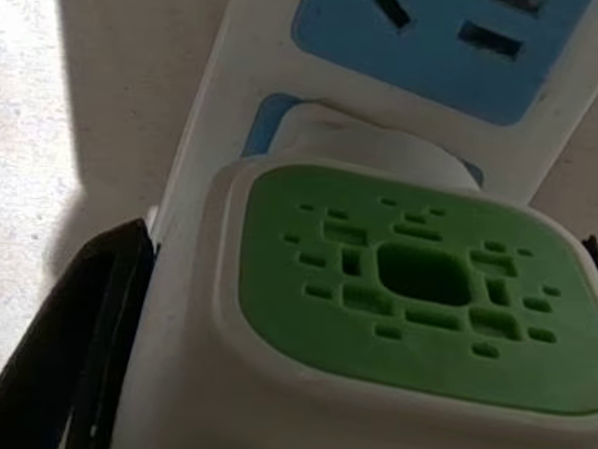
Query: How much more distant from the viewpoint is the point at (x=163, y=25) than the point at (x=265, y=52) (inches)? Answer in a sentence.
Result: Along the viewing axis, the point at (x=163, y=25) lies beyond the point at (x=265, y=52) by 1.3 in.
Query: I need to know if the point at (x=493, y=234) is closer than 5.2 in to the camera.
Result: Yes.
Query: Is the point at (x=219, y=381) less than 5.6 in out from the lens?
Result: Yes.
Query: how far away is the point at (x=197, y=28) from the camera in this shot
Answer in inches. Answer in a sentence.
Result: The camera is separated from the point at (x=197, y=28) by 6.5 in.
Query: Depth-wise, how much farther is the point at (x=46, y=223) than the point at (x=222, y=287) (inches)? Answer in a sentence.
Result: Behind the point at (x=222, y=287), at a greater camera distance, sits the point at (x=46, y=223), by 4.4 in.
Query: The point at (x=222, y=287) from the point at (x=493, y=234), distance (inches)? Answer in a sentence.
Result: distance from the point at (x=222, y=287) to the point at (x=493, y=234) is roughly 1.2 in
